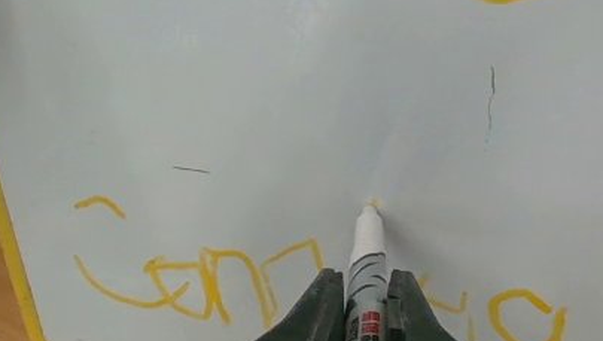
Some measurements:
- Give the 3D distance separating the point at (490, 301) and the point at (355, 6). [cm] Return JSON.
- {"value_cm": 10.2}
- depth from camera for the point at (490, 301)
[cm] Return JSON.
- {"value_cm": 19.9}
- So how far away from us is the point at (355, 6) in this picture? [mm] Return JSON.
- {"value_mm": 164}
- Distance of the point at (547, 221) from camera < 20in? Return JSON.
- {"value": true}
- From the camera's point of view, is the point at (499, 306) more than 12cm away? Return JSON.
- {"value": true}
